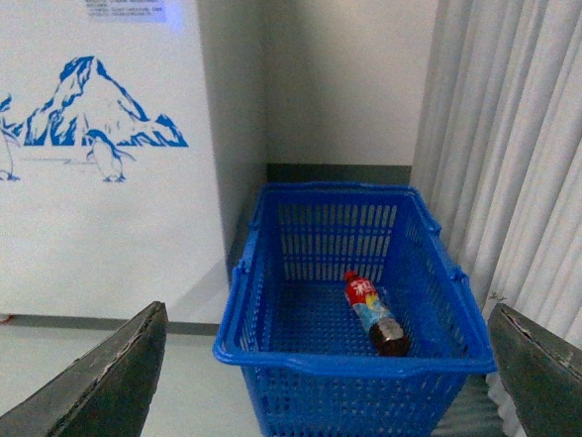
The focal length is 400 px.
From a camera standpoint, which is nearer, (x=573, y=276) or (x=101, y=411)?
(x=101, y=411)

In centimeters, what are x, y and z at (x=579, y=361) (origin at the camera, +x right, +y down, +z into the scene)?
(5.7, 2.8, 7.6)

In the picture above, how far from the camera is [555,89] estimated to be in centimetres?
46.6

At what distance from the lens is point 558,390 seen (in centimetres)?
7.6

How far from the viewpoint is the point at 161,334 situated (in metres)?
0.094

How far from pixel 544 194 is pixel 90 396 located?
1.810 ft

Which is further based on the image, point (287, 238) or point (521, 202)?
point (287, 238)

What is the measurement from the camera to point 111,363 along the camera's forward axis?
7.5cm

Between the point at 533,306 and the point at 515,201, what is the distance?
0.492 ft

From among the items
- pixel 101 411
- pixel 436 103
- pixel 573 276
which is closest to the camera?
pixel 101 411

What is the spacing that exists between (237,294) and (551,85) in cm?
48.2

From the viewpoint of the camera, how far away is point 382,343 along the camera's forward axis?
71.1 cm

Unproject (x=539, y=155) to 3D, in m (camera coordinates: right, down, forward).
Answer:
(0.320, -0.081, 0.504)

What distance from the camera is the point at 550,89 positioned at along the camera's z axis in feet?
1.570

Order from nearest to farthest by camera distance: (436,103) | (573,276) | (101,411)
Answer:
(101,411) < (573,276) < (436,103)

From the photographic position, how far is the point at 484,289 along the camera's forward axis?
25.96 inches

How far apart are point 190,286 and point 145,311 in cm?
60.8

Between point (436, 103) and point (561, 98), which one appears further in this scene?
point (436, 103)

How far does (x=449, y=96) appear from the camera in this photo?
2.670ft

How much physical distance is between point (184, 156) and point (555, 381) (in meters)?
0.539

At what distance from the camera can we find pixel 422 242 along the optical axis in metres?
0.698

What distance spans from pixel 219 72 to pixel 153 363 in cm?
53.9

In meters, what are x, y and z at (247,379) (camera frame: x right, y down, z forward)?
(-0.057, 0.212, 0.514)
